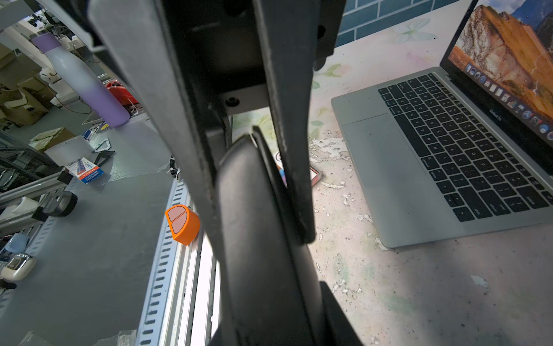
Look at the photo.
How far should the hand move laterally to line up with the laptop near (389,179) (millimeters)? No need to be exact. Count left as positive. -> -162
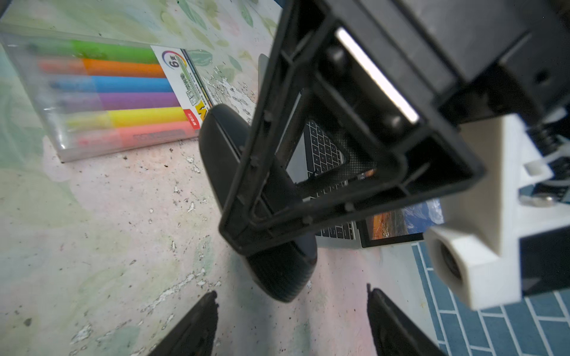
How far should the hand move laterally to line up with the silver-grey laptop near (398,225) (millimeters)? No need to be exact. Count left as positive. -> -178
